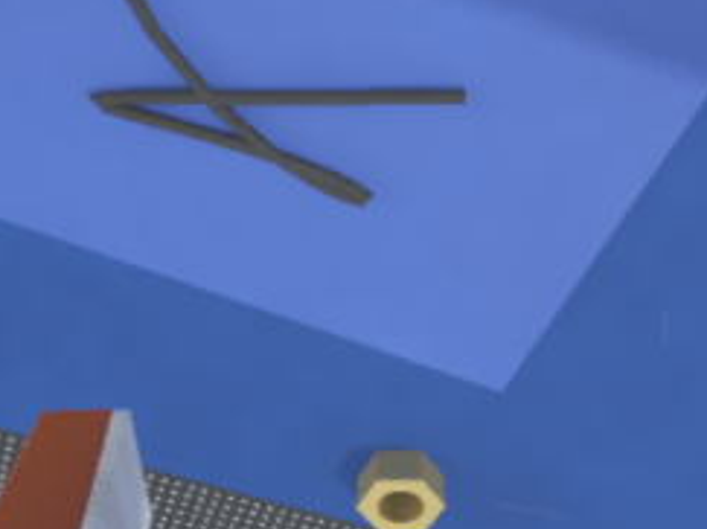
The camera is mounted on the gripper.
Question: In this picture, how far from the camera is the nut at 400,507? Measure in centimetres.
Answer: 43 cm

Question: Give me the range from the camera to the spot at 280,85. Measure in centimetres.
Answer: 32 cm

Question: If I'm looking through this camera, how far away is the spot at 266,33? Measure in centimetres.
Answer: 31 cm

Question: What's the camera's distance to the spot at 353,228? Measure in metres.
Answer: 0.35 m

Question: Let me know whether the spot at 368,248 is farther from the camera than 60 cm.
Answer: no

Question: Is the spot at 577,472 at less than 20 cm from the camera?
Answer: no

